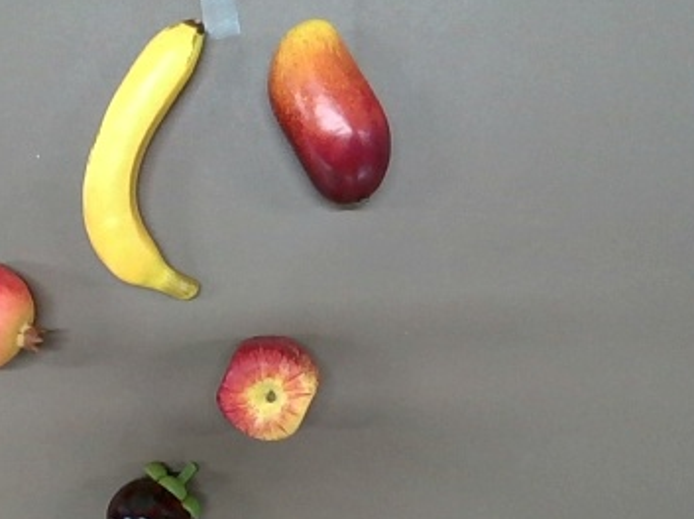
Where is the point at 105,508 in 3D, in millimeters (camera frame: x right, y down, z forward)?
(-186, 192, 564)

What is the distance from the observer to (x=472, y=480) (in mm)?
584

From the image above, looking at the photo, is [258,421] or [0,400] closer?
[258,421]

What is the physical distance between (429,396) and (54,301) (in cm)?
28.6

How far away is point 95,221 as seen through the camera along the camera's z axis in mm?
502

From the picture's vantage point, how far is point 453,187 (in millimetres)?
552

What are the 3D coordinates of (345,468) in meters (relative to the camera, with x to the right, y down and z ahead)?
(-0.002, 0.158, 0.574)

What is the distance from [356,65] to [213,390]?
25.3 cm

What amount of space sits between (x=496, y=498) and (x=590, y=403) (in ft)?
0.33

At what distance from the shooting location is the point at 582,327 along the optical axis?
0.57 m

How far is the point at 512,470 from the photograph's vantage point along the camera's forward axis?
585mm

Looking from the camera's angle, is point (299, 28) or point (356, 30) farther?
point (356, 30)

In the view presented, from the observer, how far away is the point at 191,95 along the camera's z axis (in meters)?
0.53

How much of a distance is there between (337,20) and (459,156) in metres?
0.13

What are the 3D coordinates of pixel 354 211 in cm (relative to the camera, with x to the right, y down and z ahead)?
(0.4, -3.4, 54.9)

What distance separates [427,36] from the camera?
0.54m

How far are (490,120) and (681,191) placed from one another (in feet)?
0.47

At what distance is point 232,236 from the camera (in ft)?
1.78

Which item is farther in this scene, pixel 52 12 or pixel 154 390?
pixel 154 390

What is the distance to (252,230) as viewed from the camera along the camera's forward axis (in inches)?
21.44

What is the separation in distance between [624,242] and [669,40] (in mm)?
141
